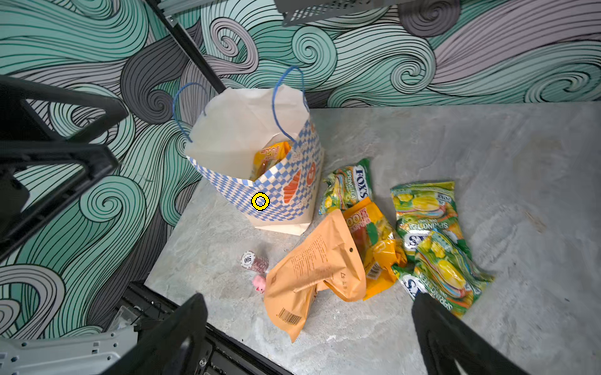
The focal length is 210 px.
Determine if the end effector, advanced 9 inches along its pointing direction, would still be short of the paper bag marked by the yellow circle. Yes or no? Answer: Yes.
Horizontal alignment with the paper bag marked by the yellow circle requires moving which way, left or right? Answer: Left.
